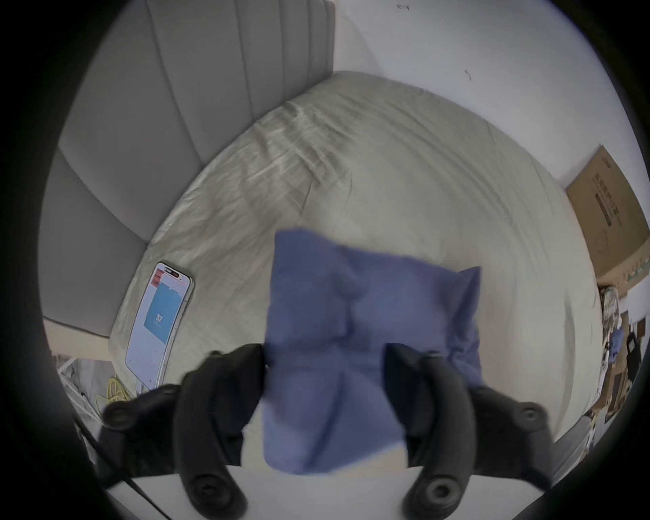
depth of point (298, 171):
275 millimetres.
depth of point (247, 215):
242 millimetres.
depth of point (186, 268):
205 millimetres.
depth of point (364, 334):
171 millimetres.
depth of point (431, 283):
206 millimetres.
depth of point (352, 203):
254 millimetres.
